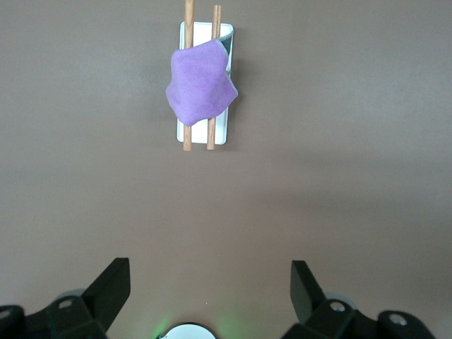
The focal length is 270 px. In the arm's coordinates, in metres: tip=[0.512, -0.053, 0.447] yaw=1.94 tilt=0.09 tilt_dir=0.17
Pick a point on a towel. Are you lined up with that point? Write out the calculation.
Towel: at (200, 83)
Spot straight below the gripper: (227, 164)
Error right in the picture ≈ -0.038 m
Error up in the picture ≈ 0.154 m
Picture right, in the arm's axes = (cos(yaw), sin(yaw)) = (cos(1.94), sin(1.94)) = (-0.361, 0.933)
Picture up, in the arm's axes = (-sin(yaw), cos(yaw)) = (-0.933, -0.361)
Move = error right × picture right + error up × picture up = -0.038 × (-0.361, 0.933) + 0.154 × (-0.933, -0.361) = (-0.130, -0.091) m
New position = tip + move = (0.512, -0.053) + (-0.130, -0.091) = (0.382, -0.144) m
Length of the move = √((-0.130)² + (-0.091)²) = 0.159 m
Lined up (within 0.02 m)? 0.159 ≥ 0.02, so no
